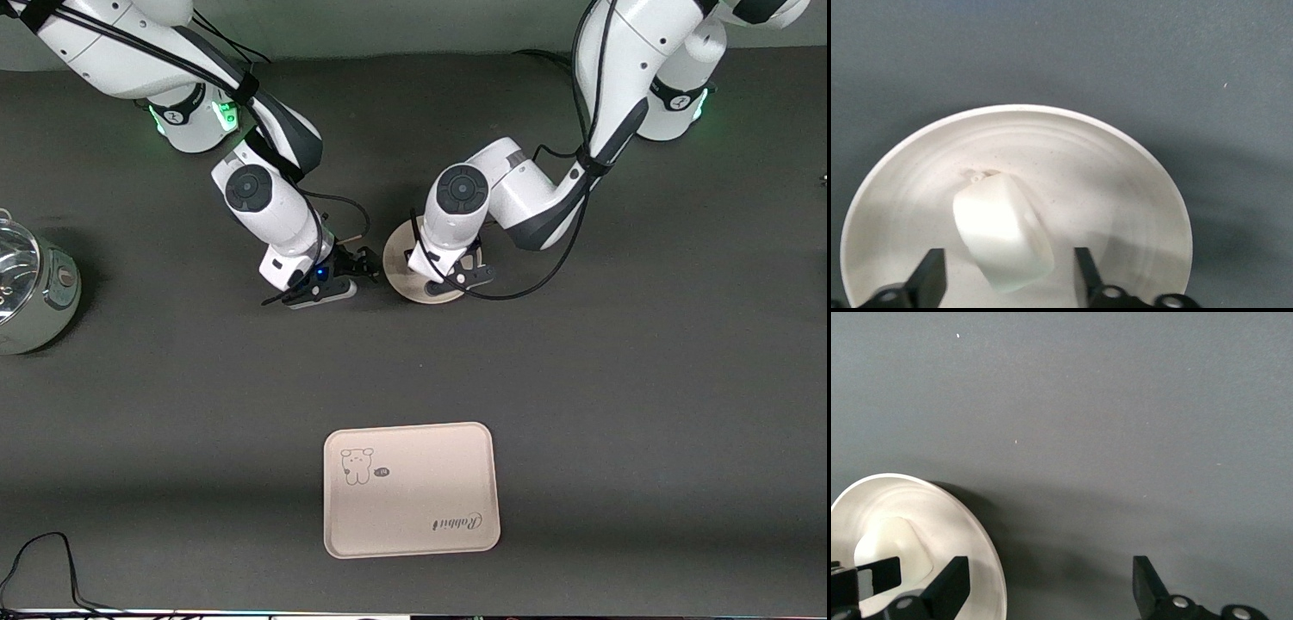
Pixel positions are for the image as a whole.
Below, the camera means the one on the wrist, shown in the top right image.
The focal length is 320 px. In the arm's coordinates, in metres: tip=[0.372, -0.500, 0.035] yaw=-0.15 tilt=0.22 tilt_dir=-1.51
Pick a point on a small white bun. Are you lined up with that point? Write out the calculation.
Small white bun: pixel (1003, 233)
Spot straight below the gripper: (1009, 269)
Gap right in the picture ≈ -0.002 m
Gap up in the picture ≈ 0.021 m
Picture right, in the arm's axes = (cos(yaw), sin(yaw)) = (cos(-0.15), sin(-0.15)) = (0.989, -0.149)
Picture up, in the arm's axes = (-sin(yaw), cos(yaw)) = (0.149, 0.989)
Move = gap right · picture right + gap up · picture up = -0.002 · (0.989, -0.149) + 0.021 · (0.149, 0.989) = (0.001, 0.021) m
Goal = tip + move = (0.372, -0.500) + (0.001, 0.021) = (0.373, -0.479) m
Distance to move = √(0.001² + 0.021²) = 0.021 m
Lined up (within 0.02 m)? 0.021 ≥ 0.02, so no
